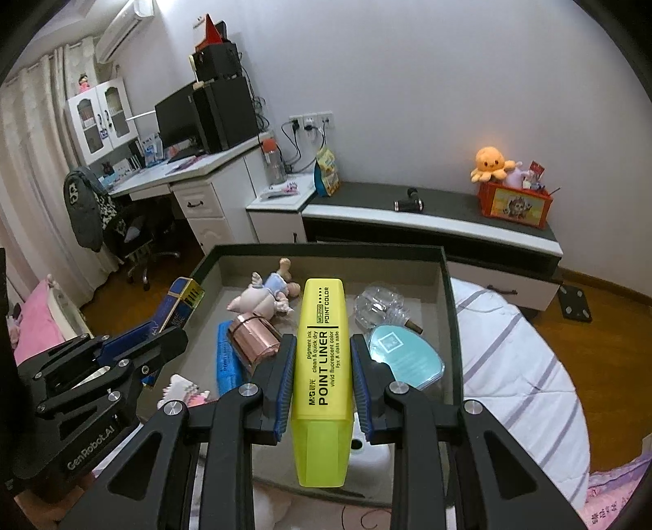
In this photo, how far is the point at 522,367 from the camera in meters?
0.17

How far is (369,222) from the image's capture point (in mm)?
968

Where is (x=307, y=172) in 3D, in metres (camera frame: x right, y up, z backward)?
(-0.075, 0.597, -1.311)

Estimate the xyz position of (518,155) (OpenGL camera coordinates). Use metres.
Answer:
(0.909, 0.570, -0.779)

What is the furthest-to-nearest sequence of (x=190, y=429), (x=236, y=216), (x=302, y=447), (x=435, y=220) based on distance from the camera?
1. (x=236, y=216)
2. (x=435, y=220)
3. (x=302, y=447)
4. (x=190, y=429)

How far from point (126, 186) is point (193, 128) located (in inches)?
25.46

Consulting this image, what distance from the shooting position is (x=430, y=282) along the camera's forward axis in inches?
9.96

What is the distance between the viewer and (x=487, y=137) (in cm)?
81.0

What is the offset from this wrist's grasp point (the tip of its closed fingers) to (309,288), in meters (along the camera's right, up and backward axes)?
(-0.007, 0.032, -0.004)

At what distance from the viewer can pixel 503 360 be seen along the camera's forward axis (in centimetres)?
18.6

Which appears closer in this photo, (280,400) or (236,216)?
(280,400)

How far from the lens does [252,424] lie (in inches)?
2.59

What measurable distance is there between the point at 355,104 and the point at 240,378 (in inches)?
47.34

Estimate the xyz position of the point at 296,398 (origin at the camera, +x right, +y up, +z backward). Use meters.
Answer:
(-0.010, -0.048, -0.093)

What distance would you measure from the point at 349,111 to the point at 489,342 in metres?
1.17

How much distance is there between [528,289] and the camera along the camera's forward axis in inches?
31.95

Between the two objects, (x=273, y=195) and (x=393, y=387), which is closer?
(x=393, y=387)

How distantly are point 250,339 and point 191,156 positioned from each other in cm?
142.6

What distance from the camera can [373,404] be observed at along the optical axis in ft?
0.24

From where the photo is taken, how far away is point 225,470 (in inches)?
1.73

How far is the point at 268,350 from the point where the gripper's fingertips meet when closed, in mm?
83

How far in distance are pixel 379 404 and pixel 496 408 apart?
173 mm

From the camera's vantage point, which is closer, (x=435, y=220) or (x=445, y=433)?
(x=445, y=433)

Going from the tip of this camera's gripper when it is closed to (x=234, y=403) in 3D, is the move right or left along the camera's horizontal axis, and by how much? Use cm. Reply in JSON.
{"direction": "left", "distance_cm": 2.8}

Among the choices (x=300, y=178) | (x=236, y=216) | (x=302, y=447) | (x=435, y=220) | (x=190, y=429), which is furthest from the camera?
(x=300, y=178)

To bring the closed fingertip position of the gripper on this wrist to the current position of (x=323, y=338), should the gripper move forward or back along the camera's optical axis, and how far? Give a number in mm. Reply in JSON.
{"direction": "back", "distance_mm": 19}

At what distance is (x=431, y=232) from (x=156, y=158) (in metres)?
2.07
